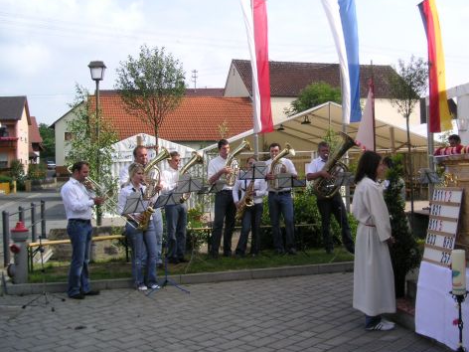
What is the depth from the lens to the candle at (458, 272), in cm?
447.3
